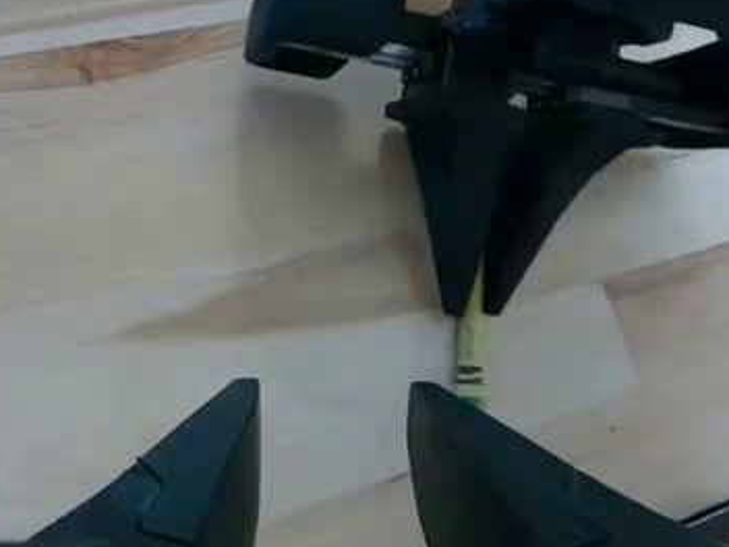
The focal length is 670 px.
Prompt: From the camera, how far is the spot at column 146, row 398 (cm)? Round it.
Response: 21 cm

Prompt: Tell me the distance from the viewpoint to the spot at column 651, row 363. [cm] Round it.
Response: 28 cm

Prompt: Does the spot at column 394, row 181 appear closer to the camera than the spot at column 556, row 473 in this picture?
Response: no

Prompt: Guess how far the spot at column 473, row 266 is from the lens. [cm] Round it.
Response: 25 cm

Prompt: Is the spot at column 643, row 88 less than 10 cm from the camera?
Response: no

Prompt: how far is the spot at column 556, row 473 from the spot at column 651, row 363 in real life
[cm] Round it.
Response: 22 cm

